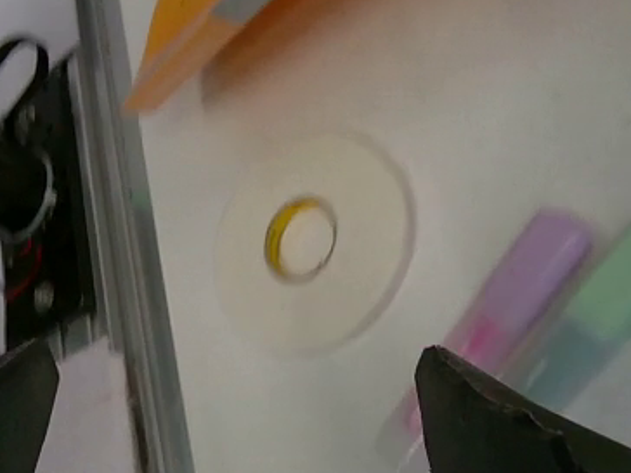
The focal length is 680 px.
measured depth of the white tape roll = 330 millimeters
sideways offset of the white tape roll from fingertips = Right 31 millimeters
